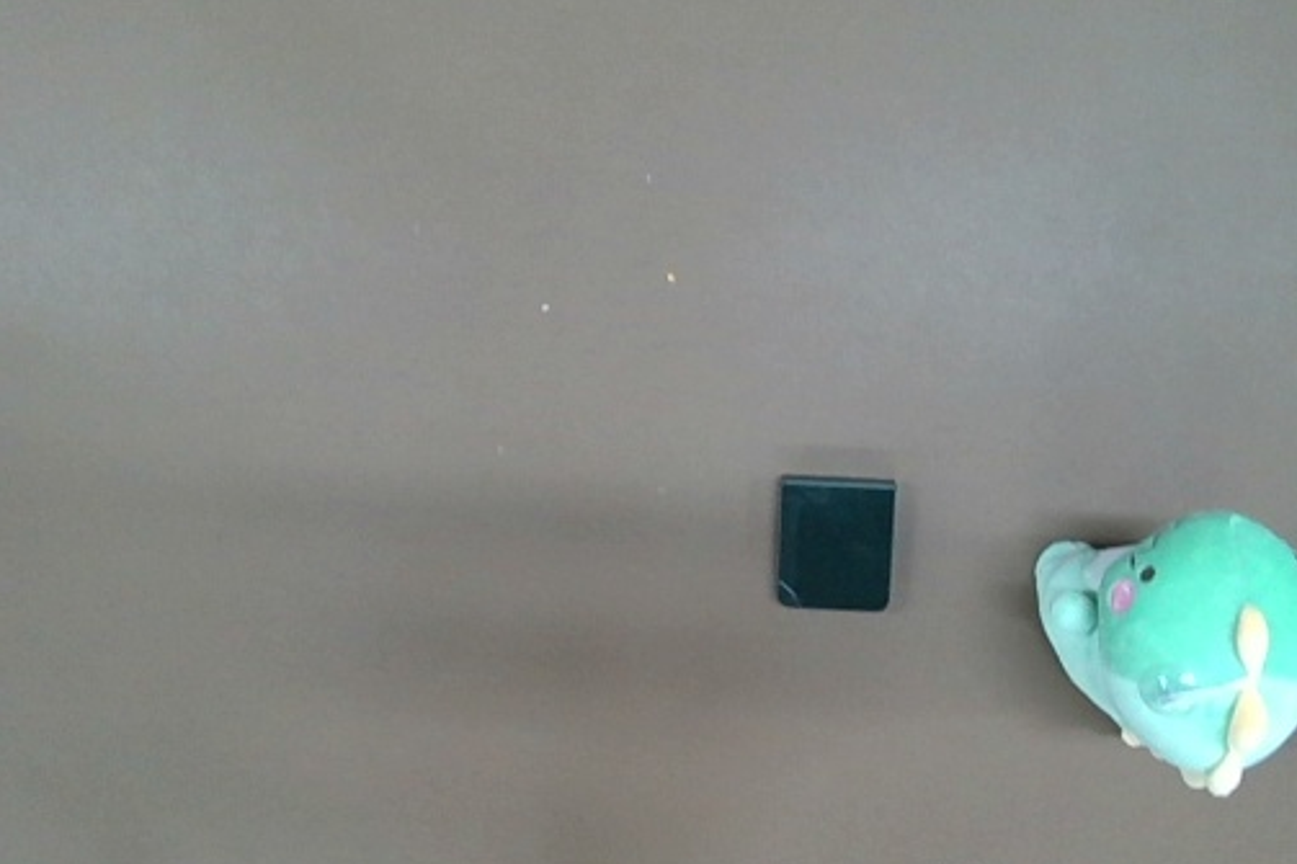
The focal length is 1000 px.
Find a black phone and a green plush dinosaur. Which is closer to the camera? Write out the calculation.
Black phone: at (836, 542), depth ≈ 62.9 cm
Green plush dinosaur: at (1189, 640), depth ≈ 45.2 cm
Depths: 45.2 < 62.9
Answer: green plush dinosaur
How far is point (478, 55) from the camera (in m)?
0.62
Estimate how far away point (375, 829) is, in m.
0.72
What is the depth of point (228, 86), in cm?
64.1
